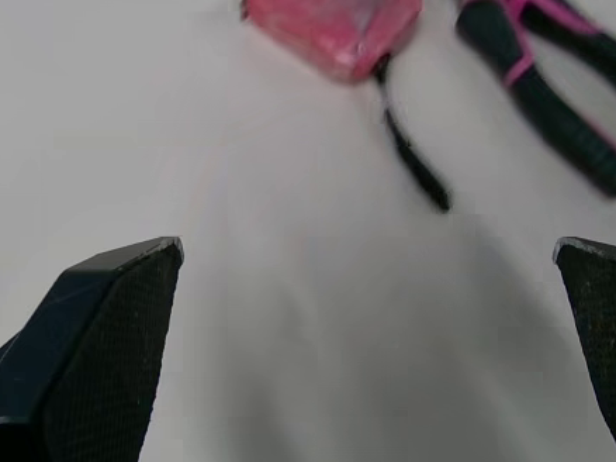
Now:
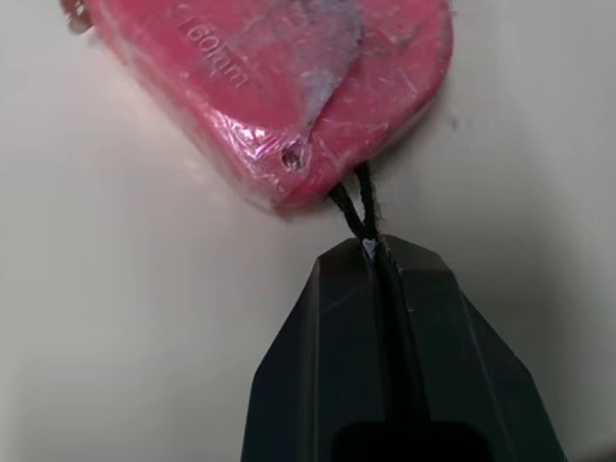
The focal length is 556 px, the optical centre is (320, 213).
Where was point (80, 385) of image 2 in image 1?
out of view
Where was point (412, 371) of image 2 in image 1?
on the gripper
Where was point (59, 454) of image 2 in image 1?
out of view
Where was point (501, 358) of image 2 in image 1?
on the gripper
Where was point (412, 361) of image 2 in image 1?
on the gripper
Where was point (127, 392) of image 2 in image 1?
out of view
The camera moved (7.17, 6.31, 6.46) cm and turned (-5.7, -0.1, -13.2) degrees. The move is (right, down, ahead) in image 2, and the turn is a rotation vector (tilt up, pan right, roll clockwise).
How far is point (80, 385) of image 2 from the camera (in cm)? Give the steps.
Match in image 1: out of view, so can't triangulate
Depth by eye ≈ 8.9 cm
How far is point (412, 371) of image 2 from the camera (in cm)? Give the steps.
Match in image 1: it moves with the camera, so can't triangulate
Depth by eye ≈ 6.4 cm
